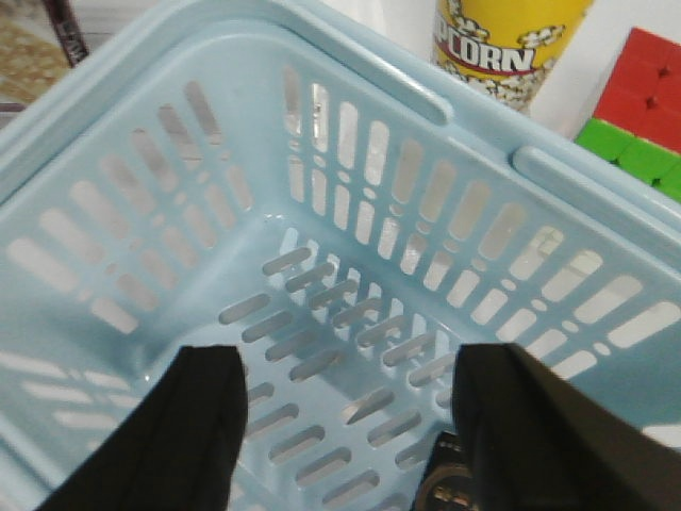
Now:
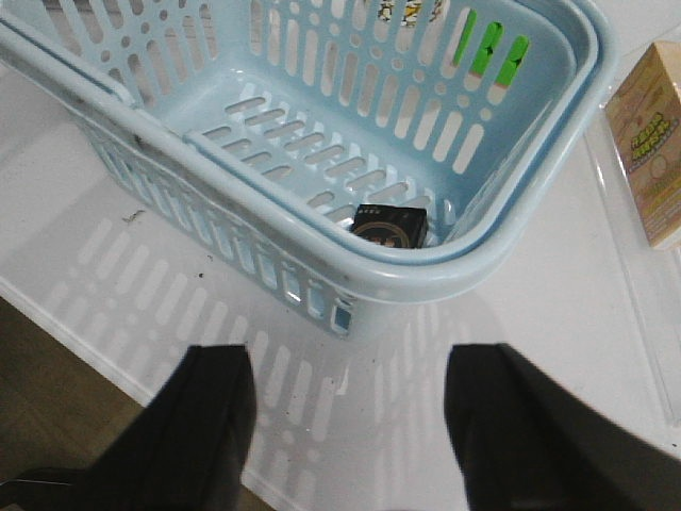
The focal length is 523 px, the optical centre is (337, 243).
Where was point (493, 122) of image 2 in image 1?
[613, 362]
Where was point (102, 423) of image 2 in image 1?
hidden
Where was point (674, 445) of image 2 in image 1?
out of view
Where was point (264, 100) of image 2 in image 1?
[309, 252]
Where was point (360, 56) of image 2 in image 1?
[429, 243]
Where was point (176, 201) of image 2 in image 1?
hidden
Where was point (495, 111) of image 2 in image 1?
[618, 353]
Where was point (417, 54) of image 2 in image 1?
[508, 267]
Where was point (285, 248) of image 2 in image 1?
out of view
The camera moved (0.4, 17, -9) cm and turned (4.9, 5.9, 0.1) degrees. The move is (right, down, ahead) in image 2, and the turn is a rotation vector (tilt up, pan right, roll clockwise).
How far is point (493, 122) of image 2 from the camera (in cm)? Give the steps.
Same point in image 1: (613, 362)
Lens distortion: small
With the camera's turn undone = (613, 362) rotated by (-4.9, -5.9, -0.1) degrees = (553, 403)
Parallax in y = 403 − 122 = 281 px
Pixels from centre = 403 − 243 = 160 px
Depth = (focal length × move down − pixels from centre × move ahead) ÷ parallax = (523 × 17 − 160 × (-9)) ÷ 281 = (8891 − (-1440)) ÷ 281 = 10331 ÷ 281 = 36.8 cm
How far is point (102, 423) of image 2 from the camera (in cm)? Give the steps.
Same point in image 1: hidden, so can't triangulate
Depth by eye ≈ 105.4 cm
